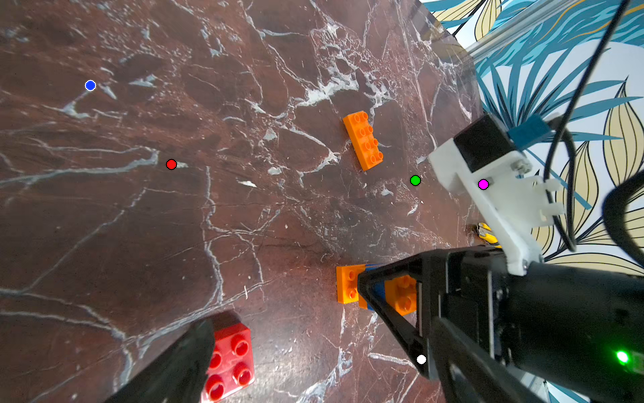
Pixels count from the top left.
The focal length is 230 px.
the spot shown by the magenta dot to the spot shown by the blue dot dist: 25.1 cm
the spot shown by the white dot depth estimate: 13.0 cm
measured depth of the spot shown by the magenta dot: 14.2 cm
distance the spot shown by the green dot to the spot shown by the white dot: 25.8 cm
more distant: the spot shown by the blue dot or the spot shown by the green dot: the spot shown by the green dot
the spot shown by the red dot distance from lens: 15.7 cm
